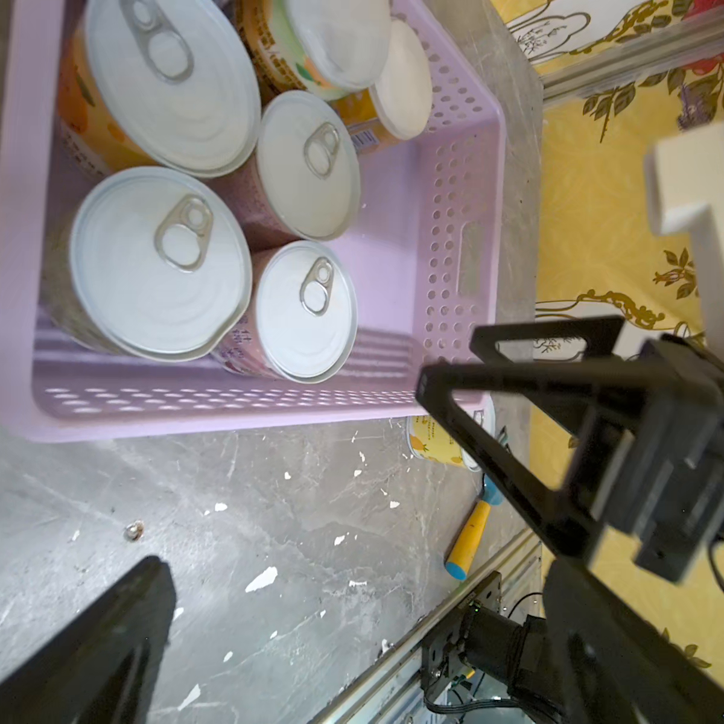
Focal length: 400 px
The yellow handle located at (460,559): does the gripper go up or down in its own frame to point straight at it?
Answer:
Go down.
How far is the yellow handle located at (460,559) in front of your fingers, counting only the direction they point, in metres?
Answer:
0.261 m in the pointing direction.
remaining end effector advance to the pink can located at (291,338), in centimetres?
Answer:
13.9 cm ahead.
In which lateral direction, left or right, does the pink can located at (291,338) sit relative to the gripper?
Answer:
Left, no doubt.
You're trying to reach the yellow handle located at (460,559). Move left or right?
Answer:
I'd say right.
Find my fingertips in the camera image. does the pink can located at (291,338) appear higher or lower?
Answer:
In the camera image, the pink can located at (291,338) appears higher than the fingertips.
